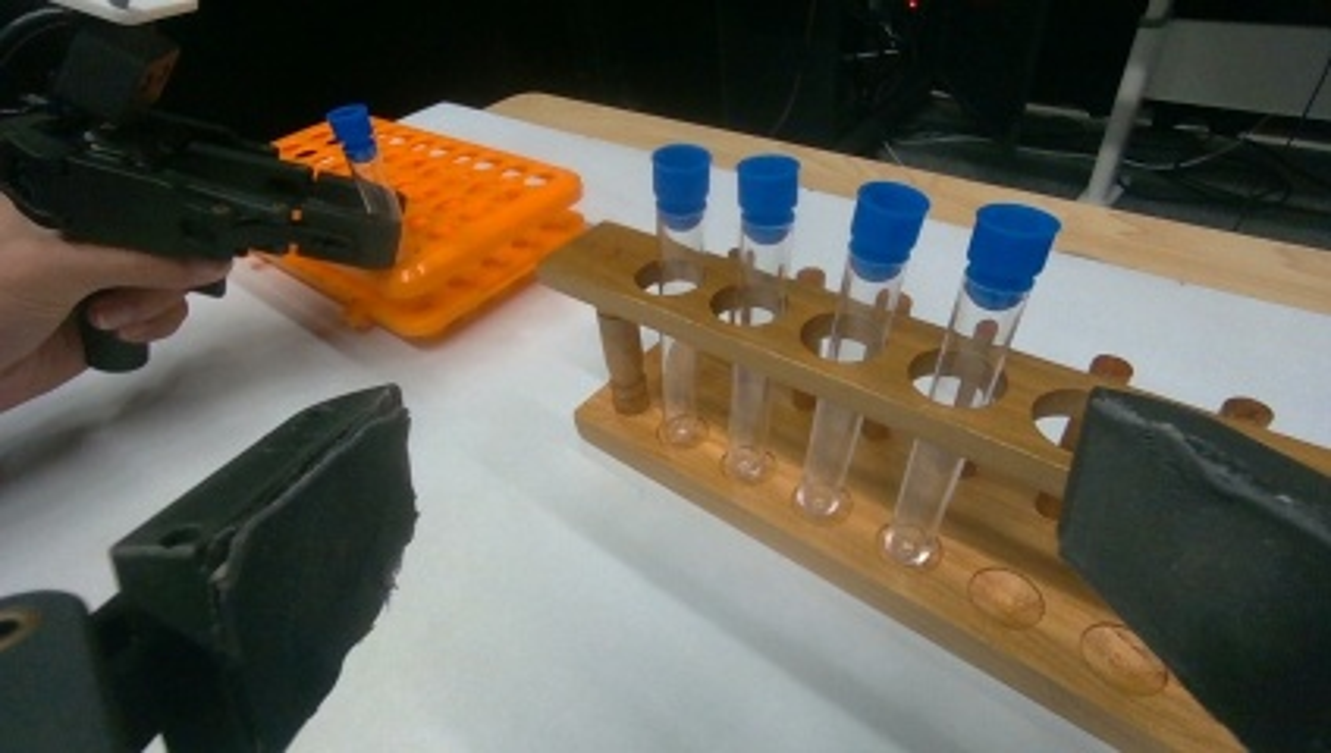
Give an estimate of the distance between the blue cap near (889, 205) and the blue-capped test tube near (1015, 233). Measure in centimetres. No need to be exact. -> 3 centimetres
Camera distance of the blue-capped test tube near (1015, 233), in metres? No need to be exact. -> 0.14 metres
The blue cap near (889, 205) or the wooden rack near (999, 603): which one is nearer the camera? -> The blue cap
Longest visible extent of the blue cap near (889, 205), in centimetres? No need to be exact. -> 2 centimetres
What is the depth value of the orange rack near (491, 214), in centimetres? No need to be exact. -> 35 centimetres
